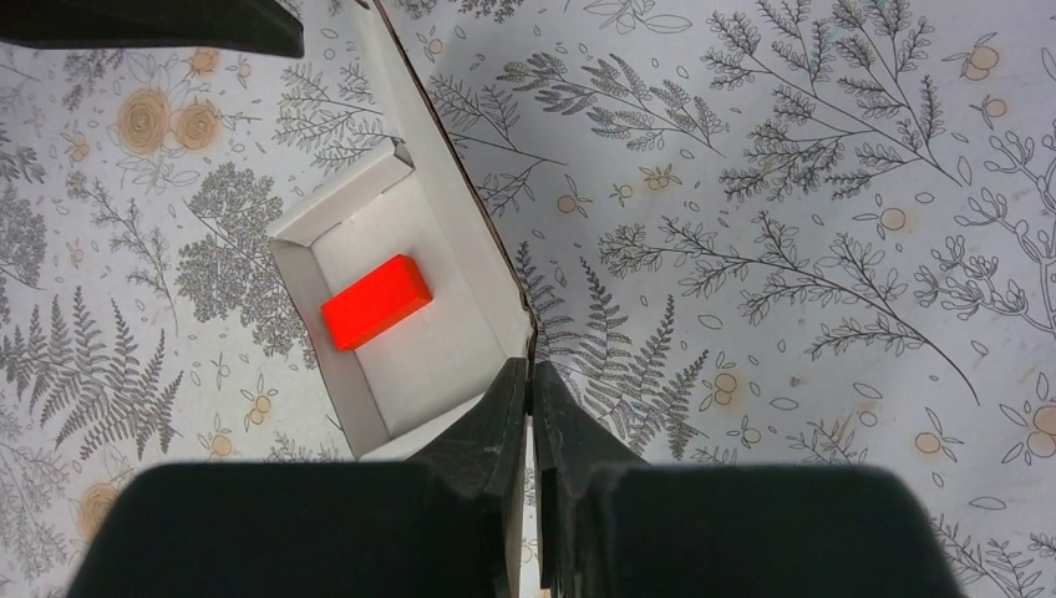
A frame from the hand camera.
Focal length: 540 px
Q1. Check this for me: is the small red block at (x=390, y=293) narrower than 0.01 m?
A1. no

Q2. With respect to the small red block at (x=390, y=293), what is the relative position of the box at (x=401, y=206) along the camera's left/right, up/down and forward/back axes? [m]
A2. 0.001 to the right / 0.044 up / 0.016 forward

